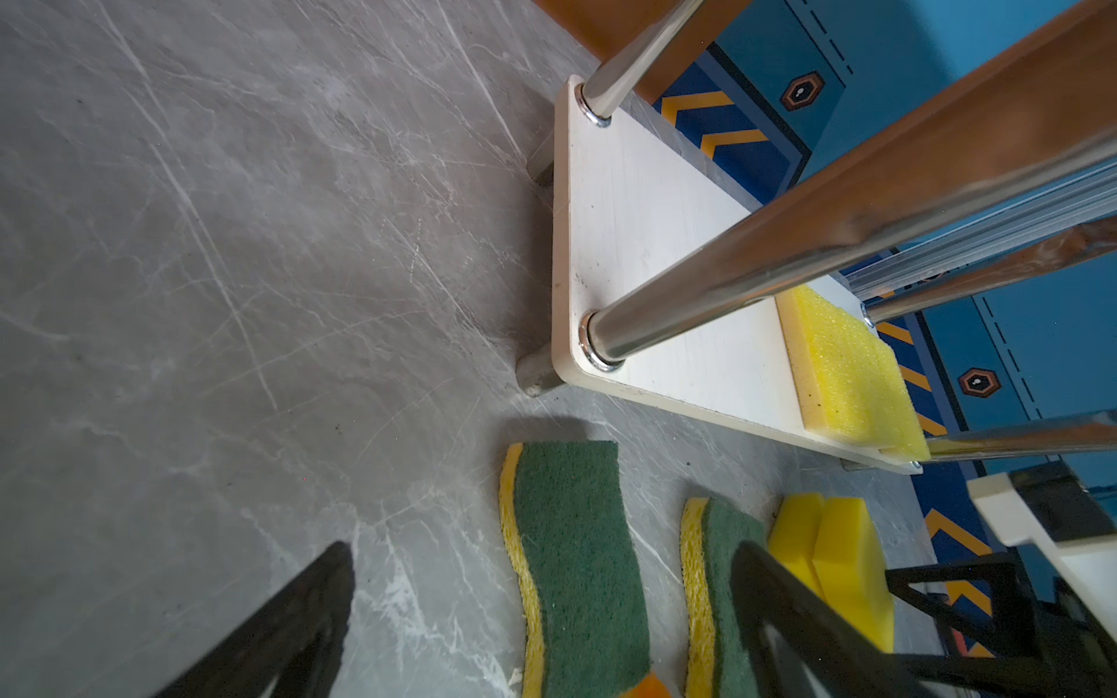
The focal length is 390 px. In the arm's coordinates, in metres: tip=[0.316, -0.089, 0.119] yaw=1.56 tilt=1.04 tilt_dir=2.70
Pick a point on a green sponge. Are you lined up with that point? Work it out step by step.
Green sponge: pixel (564, 524)
Going straight down, the gripper lands at: (400, 556)
Offset right in the image ≈ 0.072 m
Offset up in the image ≈ 0.013 m
Image right, in the arm's axes = (cos(yaw), sin(yaw)) = (cos(1.56), sin(1.56)) = (0.011, 1.000)
Image up, in the arm's axes = (-sin(yaw), cos(yaw)) = (-1.000, 0.011)
Move = offset right × image right + offset up × image up = 0.072 × (0.011, 1.000) + 0.013 × (-1.000, 0.011) = (-0.012, 0.072) m
Target = tip + move = (0.316, -0.089) + (-0.012, 0.072) = (0.304, -0.017) m
Length of the move = √((-0.012)² + 0.072²) = 0.073 m
Lined up (within 0.02 m)? 0.073 ≥ 0.02, so no
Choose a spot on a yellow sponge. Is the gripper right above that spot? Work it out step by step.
Yellow sponge: pixel (855, 403)
Going straight down, the gripper lands at: (400, 556)
Offset right in the image ≈ 0.324 m
Offset up in the image ≈ 0.098 m
Image right, in the arm's axes = (cos(yaw), sin(yaw)) = (cos(1.56), sin(1.56)) = (0.011, 1.000)
Image up, in the arm's axes = (-sin(yaw), cos(yaw)) = (-1.000, 0.011)
Move = offset right × image right + offset up × image up = 0.324 × (0.011, 1.000) + 0.098 × (-1.000, 0.011) = (-0.094, 0.325) m
Target = tip + move = (0.316, -0.089) + (-0.094, 0.325) = (0.222, 0.236) m
Length of the move = √((-0.094)² + 0.325²) = 0.338 m
Lined up (within 0.02 m)? 0.338 ≥ 0.02, so no
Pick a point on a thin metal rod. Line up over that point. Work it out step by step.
Thin metal rod: pixel (1010, 129)
Going straight down, the gripper lands at: (400, 556)
Offset right in the image ≈ 0.057 m
Offset up in the image ≈ 0.082 m
Image right, in the arm's axes = (cos(yaw), sin(yaw)) = (cos(1.56), sin(1.56)) = (0.011, 1.000)
Image up, in the arm's axes = (-sin(yaw), cos(yaw)) = (-1.000, 0.011)
Move = offset right × image right + offset up × image up = 0.057 × (0.011, 1.000) + 0.082 × (-1.000, 0.011) = (-0.081, 0.058) m
Target = tip + move = (0.316, -0.089) + (-0.081, 0.058) = (0.235, -0.031) m
Length of the move = √((-0.081)² + 0.058²) = 0.100 m
Lined up already (within 0.02 m)? 0.100 ≥ 0.02, so no
